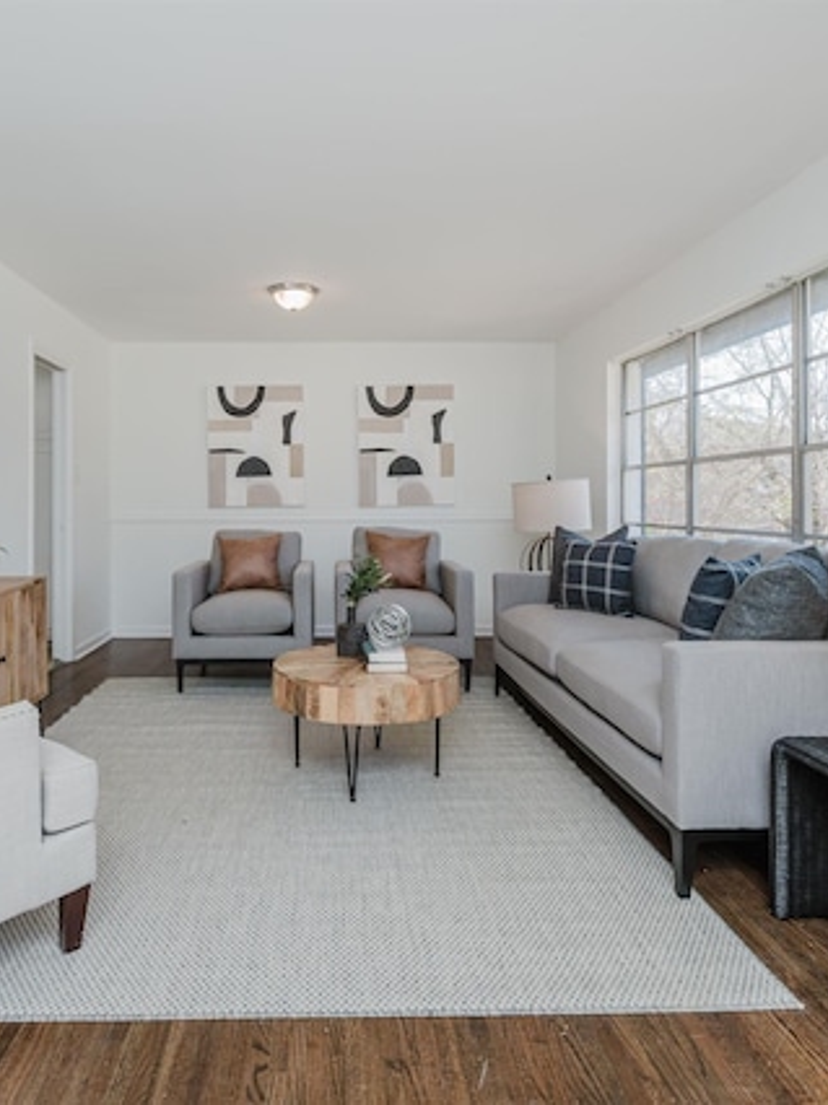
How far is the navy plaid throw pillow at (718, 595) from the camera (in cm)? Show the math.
Endpoints: (754, 553), (694, 639)
True span ≈ 36.1 cm
Span in pixels = √((754 - 694)² + (639 - 553)²) = 105 px
Focal length ≈ 730 px
Depth = focal length · true span / span in pixels = 730 · 36.1 / 105 = 251.0 cm
